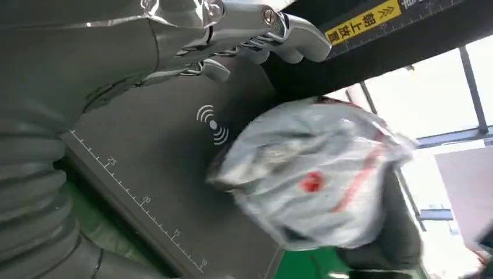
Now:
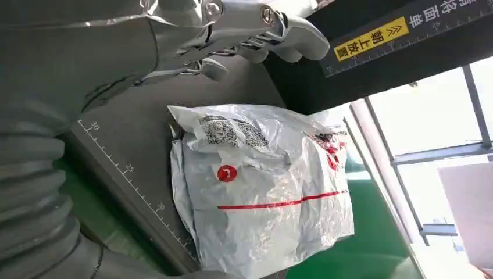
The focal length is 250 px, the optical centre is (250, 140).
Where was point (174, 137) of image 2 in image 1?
moved
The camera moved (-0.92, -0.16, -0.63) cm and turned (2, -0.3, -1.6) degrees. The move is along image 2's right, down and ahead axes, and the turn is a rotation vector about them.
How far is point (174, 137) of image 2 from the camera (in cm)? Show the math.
In image 1: it moved, so can't triangulate
Depth: about 22.5 cm
